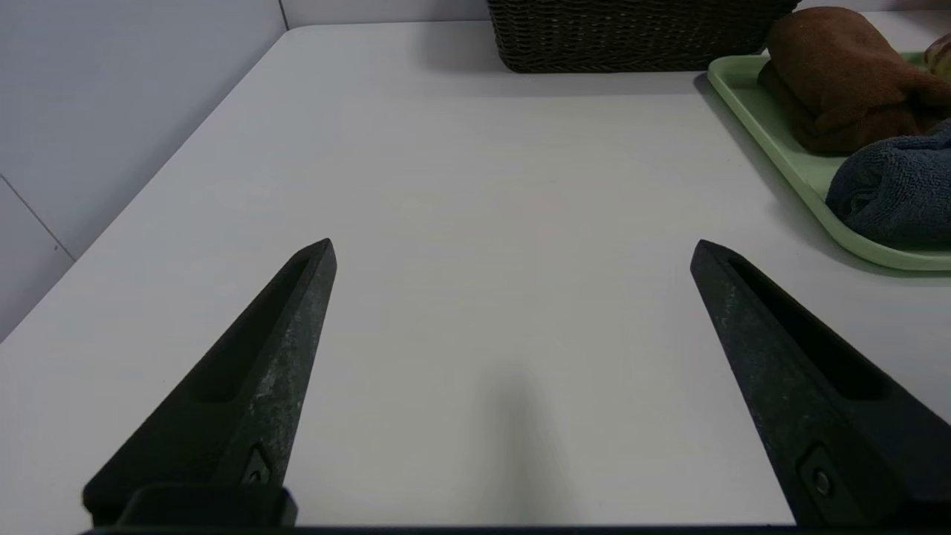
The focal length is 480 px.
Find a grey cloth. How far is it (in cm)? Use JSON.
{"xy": [889, 188], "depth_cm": 23.1}
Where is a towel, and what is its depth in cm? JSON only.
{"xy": [857, 97], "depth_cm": 29.4}
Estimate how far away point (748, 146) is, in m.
0.34
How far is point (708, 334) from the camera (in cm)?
22.5
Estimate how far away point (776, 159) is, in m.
0.31
